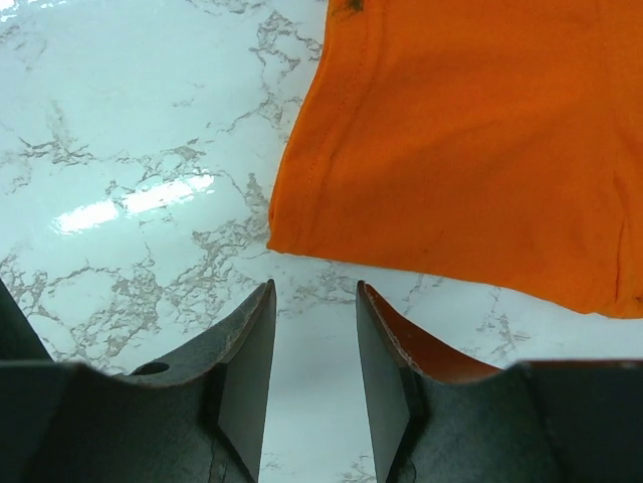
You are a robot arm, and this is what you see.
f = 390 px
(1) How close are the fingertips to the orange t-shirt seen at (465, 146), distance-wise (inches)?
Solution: approx. 3.6 in
